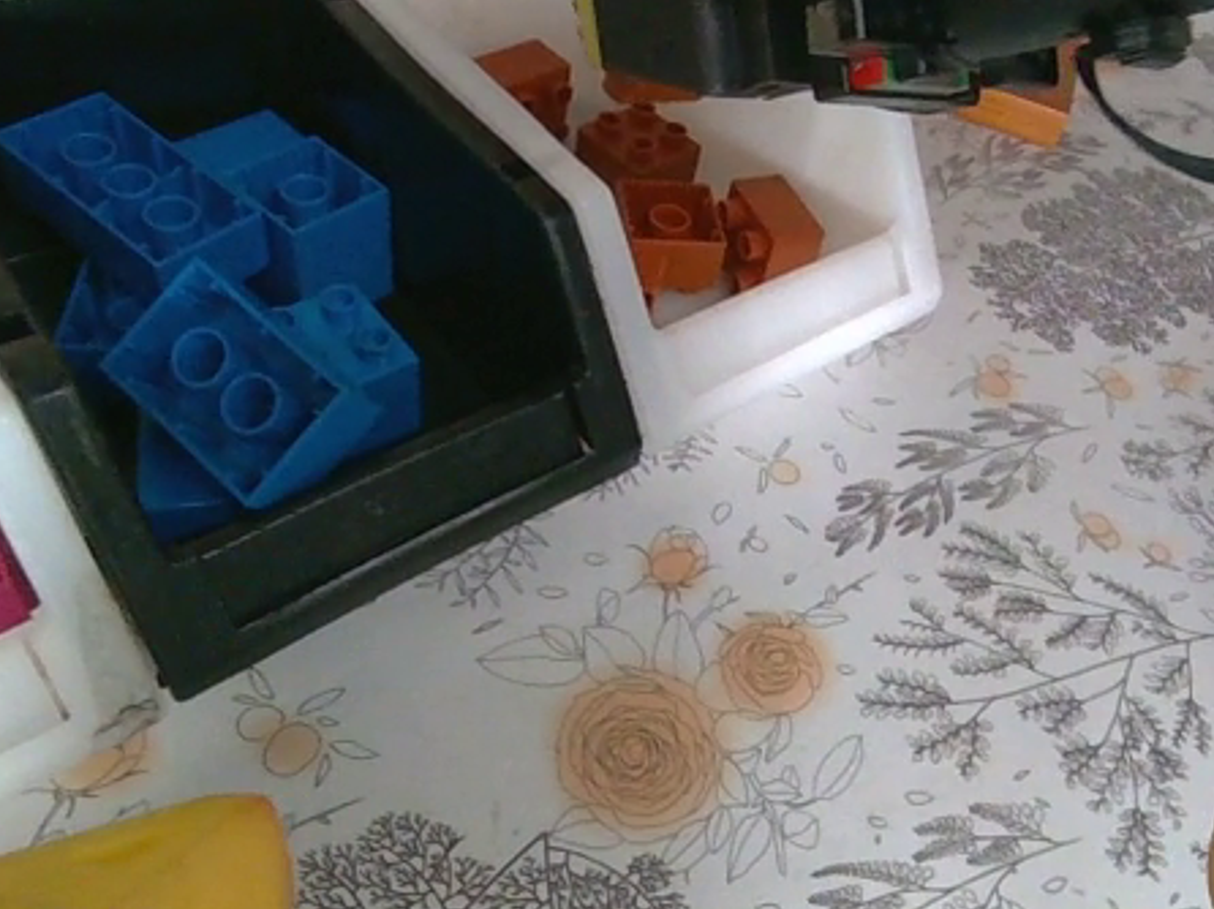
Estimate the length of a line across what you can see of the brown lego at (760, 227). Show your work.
Physical size ≈ 2.7 cm
Edges: (728, 241), (807, 209)
Apparent size = √((807 - 728)² + (241 - 209)²) = 85 px
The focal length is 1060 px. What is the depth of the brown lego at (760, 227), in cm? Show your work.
Distance from the camera = focal length × physical size / apparent size = 1060 × 2.7 / 85 = 33.7 cm
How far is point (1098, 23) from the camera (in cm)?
20.3
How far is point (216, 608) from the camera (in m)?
0.211
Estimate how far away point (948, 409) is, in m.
0.346
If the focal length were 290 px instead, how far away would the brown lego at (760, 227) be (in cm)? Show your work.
Distance from the camera = focal length × physical size / apparent size = 290 × 2.7 / 85 = 9.2 cm
